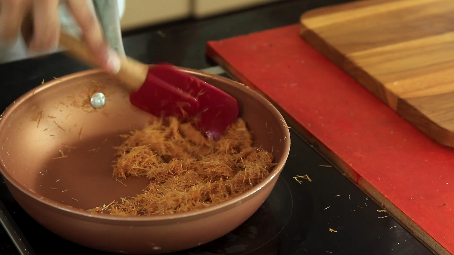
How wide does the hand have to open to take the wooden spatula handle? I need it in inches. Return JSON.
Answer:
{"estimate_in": 0.8}
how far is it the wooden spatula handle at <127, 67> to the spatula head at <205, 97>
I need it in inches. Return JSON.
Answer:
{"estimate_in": 3.0}
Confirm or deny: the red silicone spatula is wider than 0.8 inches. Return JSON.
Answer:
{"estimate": true}
